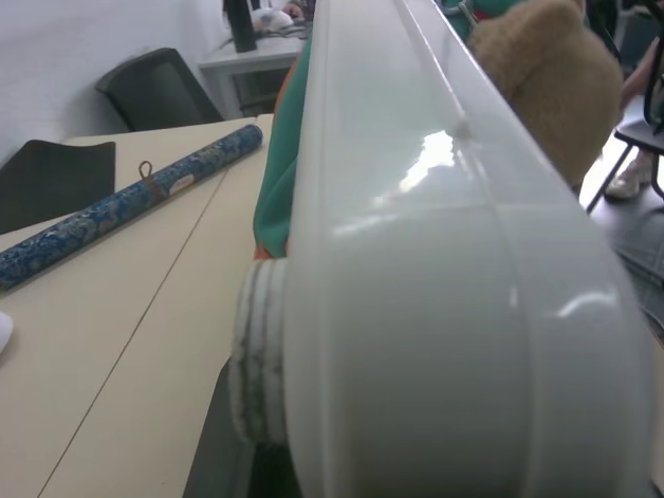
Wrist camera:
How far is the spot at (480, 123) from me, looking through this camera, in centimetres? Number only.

8.3

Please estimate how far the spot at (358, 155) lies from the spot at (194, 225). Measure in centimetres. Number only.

45.4

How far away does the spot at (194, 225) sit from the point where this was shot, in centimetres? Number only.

49.9

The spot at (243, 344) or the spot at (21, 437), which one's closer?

spot at (243, 344)

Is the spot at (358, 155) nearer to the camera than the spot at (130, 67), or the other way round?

spot at (358, 155)

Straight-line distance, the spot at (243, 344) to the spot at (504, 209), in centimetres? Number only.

4.5

